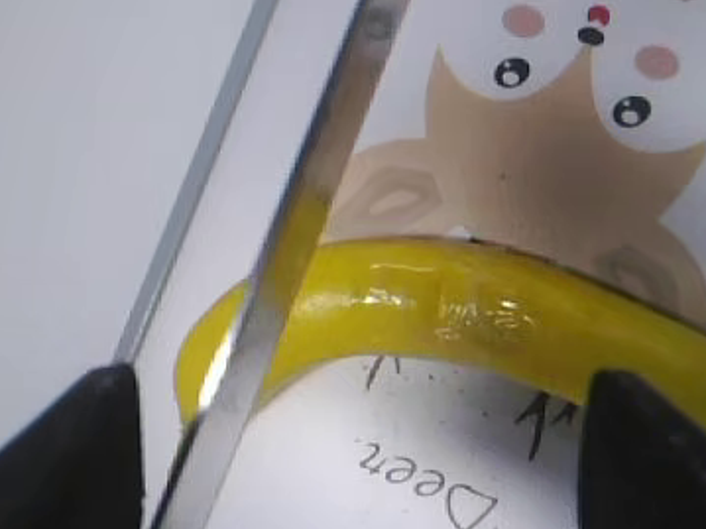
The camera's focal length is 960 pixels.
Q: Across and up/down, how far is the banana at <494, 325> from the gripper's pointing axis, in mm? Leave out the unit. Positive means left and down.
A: -40, 59
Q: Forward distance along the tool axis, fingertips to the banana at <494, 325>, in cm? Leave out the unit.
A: 14.1
